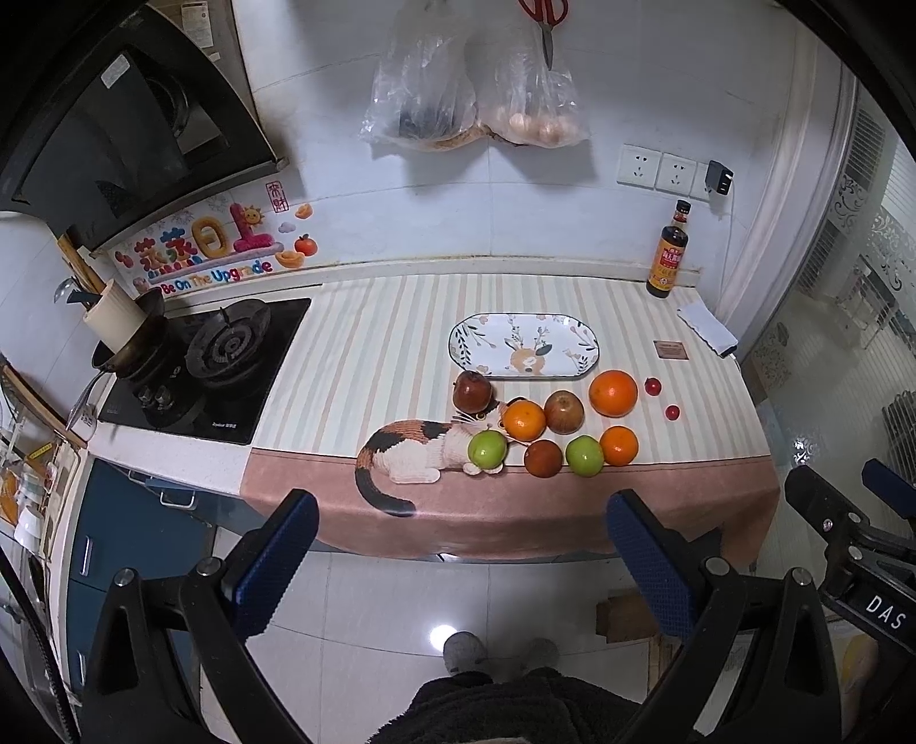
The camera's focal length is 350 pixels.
<question>Claim one: the oval flowered plate at [494, 344] is bigger than the dark brown fruit at [564, 411]. Claim two: the dark brown fruit at [564, 411] is bigger than the oval flowered plate at [494, 344]. Which claim is false, claim one or claim two?
A: claim two
B: claim one</question>
<answer>A</answer>
<question>Going by the picture, should the bottle at [672, 244] be shifted right or left to make it more off-centre?
A: right
B: left</question>
<answer>A</answer>
